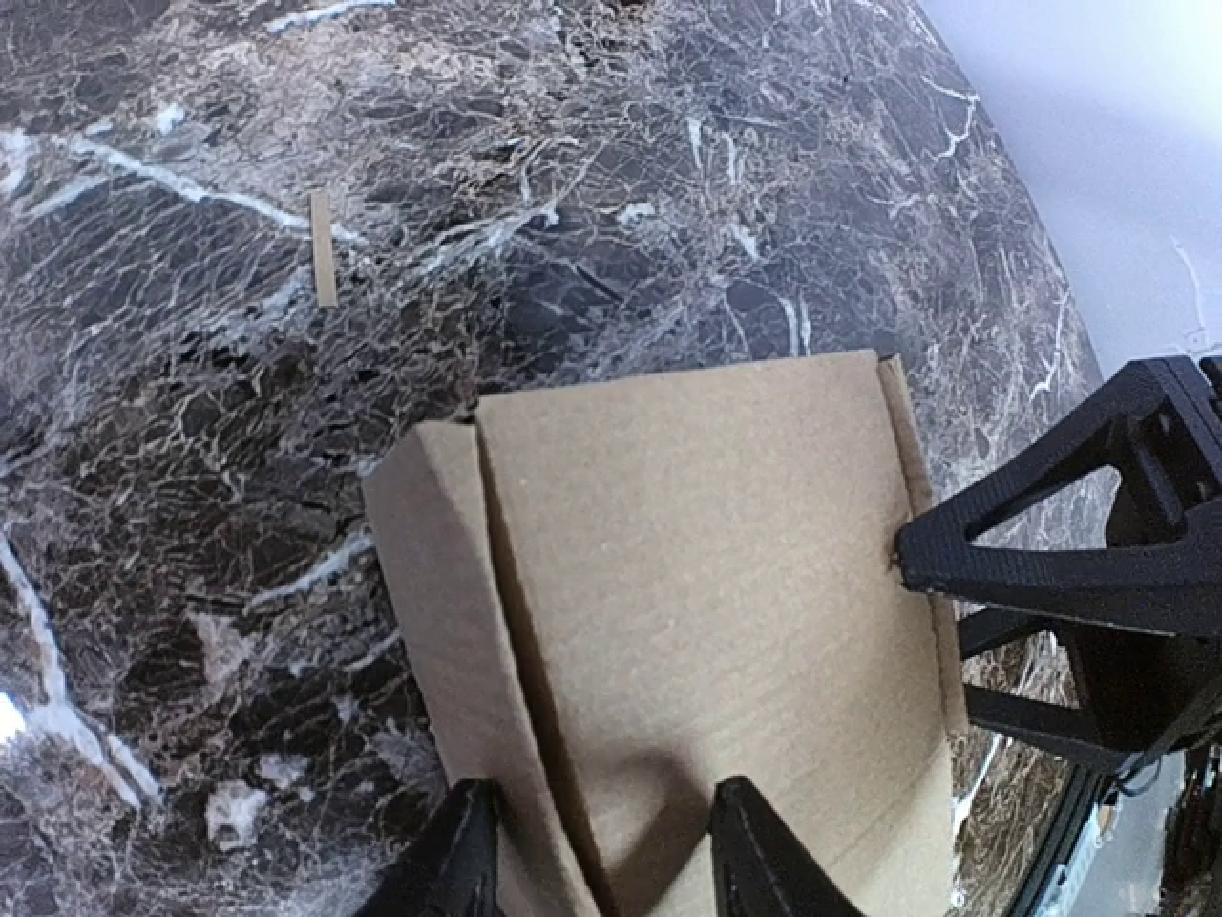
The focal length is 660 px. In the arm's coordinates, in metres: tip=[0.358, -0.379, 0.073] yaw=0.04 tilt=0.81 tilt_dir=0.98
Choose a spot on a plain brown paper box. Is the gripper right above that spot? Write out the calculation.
Plain brown paper box: pixel (642, 577)
Spot straight below the gripper: (610, 808)
Error right in the image ≈ 0.002 m
Error up in the image ≈ 0.037 m
Image right, in the arm's axes = (cos(yaw), sin(yaw)) = (cos(0.04), sin(0.04)) = (0.999, 0.040)
Image up, in the arm's axes = (-sin(yaw), cos(yaw)) = (-0.040, 0.999)
Move = error right × image right + error up × image up = 0.002 × (0.999, 0.040) + 0.037 × (-0.040, 0.999) = (0.001, 0.037) m
Goal = tip + move = (0.358, -0.379) + (0.001, 0.037) = (0.359, -0.342) m
Length of the move = √(0.001² + 0.037²) = 0.037 m
Lined up (within 0.02 m)? 0.037 ≥ 0.02, so no
